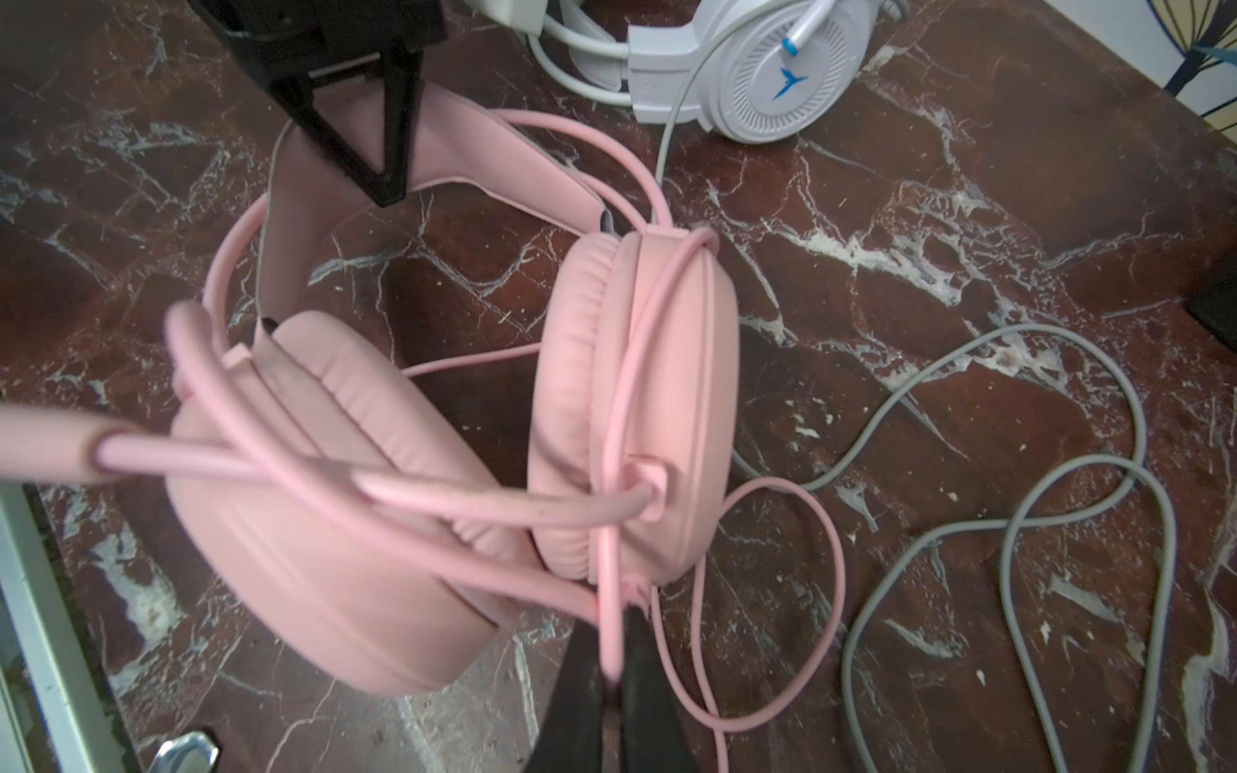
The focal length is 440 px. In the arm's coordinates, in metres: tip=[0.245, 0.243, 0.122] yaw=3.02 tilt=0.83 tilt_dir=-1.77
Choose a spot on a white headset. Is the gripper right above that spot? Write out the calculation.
White headset: pixel (770, 73)
Going straight down, the gripper lands at: (581, 586)
Offset right in the image ≈ 0.092 m
Offset up in the image ≈ 0.230 m
Image right, in the arm's axes = (cos(yaw), sin(yaw)) = (cos(3.02), sin(3.02)) = (-0.993, 0.121)
Image up, in the arm's axes = (-sin(yaw), cos(yaw)) = (-0.121, -0.993)
Move = offset right × image right + offset up × image up = 0.092 × (-0.993, 0.121) + 0.230 × (-0.121, -0.993) = (-0.119, -0.217) m
Goal = tip + move = (0.245, 0.243) + (-0.119, -0.217) = (0.126, 0.026) m
Length of the move = √((-0.119)² + (-0.217)²) = 0.247 m
Lined up (within 0.02 m)? 0.247 ≥ 0.02, so no
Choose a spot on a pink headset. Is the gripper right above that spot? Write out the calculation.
Pink headset: pixel (636, 401)
Going straight down, the gripper lands at: (581, 586)
Offset right in the image ≈ 0.007 m
Offset up in the image ≈ 0.044 m
Image right, in the arm's axes = (cos(yaw), sin(yaw)) = (cos(3.02), sin(3.02)) = (-0.993, 0.121)
Image up, in the arm's axes = (-sin(yaw), cos(yaw)) = (-0.121, -0.993)
Move = offset right × image right + offset up × image up = 0.007 × (-0.993, 0.121) + 0.044 × (-0.121, -0.993) = (-0.012, -0.043) m
Goal = tip + move = (0.245, 0.243) + (-0.012, -0.043) = (0.233, 0.200) m
Length of the move = √((-0.012)² + (-0.043)²) = 0.045 m
Lined up (within 0.02 m)? 0.045 ≥ 0.02, so no
